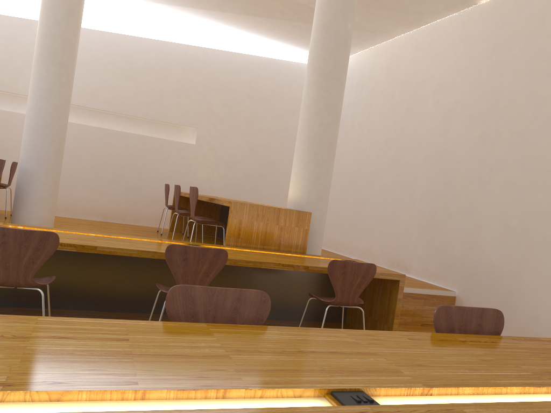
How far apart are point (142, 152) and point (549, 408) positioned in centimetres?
679

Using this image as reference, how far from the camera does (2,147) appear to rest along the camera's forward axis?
663 centimetres

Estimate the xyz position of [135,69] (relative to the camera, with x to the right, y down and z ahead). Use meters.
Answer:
(-2.11, -2.06, 7.19)

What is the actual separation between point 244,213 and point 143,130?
4034 millimetres

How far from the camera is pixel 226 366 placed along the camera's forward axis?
1.20 metres

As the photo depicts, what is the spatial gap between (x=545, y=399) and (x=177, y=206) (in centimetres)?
451

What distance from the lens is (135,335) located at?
4.39ft

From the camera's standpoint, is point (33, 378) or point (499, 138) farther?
point (499, 138)

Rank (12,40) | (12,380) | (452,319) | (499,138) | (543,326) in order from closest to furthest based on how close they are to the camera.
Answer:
(12,380) → (452,319) → (543,326) → (499,138) → (12,40)

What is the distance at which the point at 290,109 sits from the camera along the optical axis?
8.11 m

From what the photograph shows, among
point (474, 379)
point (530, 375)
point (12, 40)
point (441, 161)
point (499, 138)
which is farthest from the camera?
point (12, 40)

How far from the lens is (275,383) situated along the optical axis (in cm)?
113

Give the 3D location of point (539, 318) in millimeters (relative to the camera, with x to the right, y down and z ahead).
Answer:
(2239, 950, 4039)

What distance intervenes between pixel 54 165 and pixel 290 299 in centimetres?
300

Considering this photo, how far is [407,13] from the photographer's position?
5800 mm

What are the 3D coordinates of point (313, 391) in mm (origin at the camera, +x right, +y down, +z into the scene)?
(90, 440, 1135)

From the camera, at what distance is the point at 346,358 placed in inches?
55.3

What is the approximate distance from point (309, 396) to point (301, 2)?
576 centimetres

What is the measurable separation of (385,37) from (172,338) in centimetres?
633

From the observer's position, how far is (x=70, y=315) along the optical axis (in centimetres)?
346

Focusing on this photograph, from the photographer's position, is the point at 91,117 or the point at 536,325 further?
the point at 91,117

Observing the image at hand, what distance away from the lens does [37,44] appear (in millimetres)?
5111

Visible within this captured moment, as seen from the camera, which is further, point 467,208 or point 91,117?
point 91,117
